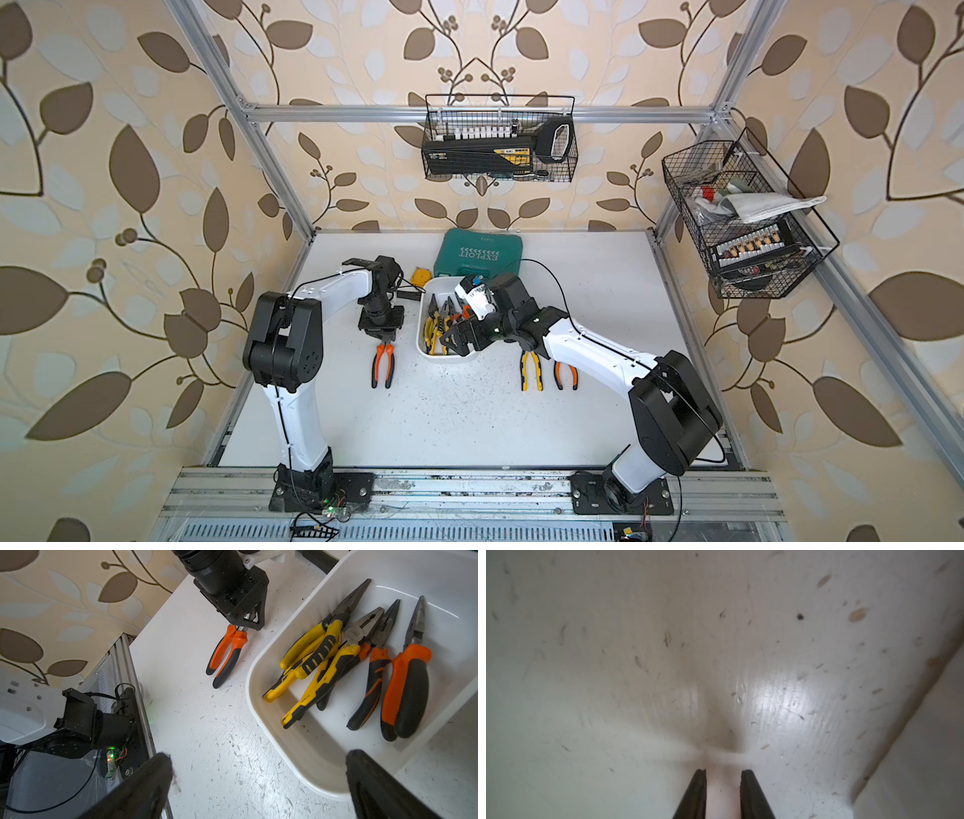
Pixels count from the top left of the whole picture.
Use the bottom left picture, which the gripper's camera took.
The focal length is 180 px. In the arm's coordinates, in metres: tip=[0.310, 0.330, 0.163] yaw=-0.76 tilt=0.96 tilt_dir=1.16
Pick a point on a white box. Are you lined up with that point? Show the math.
White box: pixel (453, 569)
Going straight down, the gripper lands at: (308, 755)
Offset right in the picture ~ 0.160 m
Offset up in the picture ~ 0.154 m
Picture right, in the arm's axes = (cos(yaw), sin(yaw)) = (cos(-0.76), sin(-0.76)) = (0.725, -0.689)
Picture up, in the arm's axes = (-sin(yaw), cos(yaw)) = (0.689, 0.725)
Move = offset right * picture right + offset up * picture up = 0.160 * (0.725, -0.689) + 0.154 * (0.689, 0.725) = (0.222, 0.001) m
Target = tip + move = (0.310, 0.330) + (0.222, 0.001) = (0.532, 0.331) m
Length of the move = sqrt(0.222**2 + 0.001**2) = 0.222 m
Lined up (within 0.02 m)? 0.222 >= 0.02, so no
